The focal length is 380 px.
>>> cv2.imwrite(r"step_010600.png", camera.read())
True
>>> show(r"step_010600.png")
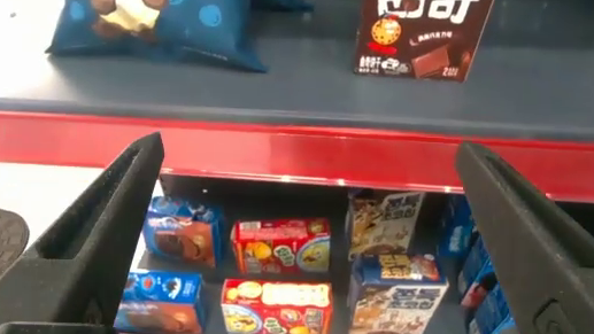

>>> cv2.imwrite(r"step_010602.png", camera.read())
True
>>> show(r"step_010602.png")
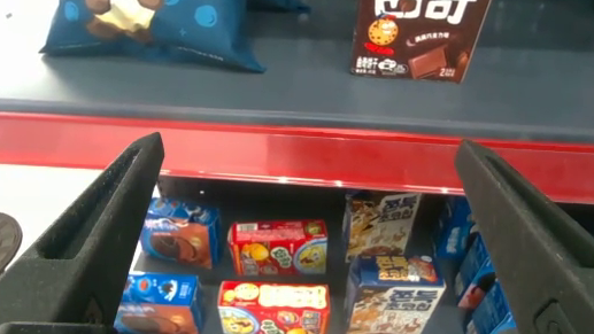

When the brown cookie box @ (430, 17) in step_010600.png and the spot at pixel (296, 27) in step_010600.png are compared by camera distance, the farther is the spot at pixel (296, 27) in step_010600.png.
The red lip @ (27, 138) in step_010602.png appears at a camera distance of 272mm.
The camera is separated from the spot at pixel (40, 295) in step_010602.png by 67mm.
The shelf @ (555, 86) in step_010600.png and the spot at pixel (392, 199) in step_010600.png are 265mm apart.
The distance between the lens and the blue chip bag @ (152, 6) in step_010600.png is 271mm.
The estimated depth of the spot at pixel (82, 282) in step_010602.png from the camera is 72mm.
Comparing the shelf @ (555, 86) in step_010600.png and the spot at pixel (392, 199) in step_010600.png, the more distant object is the spot at pixel (392, 199) in step_010600.png.
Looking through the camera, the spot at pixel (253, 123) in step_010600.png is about 267mm away.
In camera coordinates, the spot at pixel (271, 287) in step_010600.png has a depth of 504mm.
